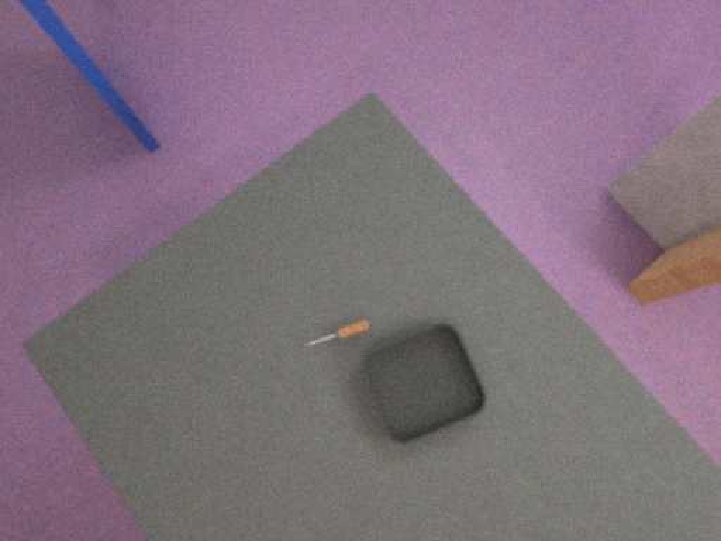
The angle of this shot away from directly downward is 14 degrees.
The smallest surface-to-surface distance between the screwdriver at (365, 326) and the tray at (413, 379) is 4.4 centimeters.
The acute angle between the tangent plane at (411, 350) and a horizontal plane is 0 degrees.
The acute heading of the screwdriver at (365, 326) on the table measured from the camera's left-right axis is 19 degrees.
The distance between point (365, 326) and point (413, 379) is 15.1 centimeters.
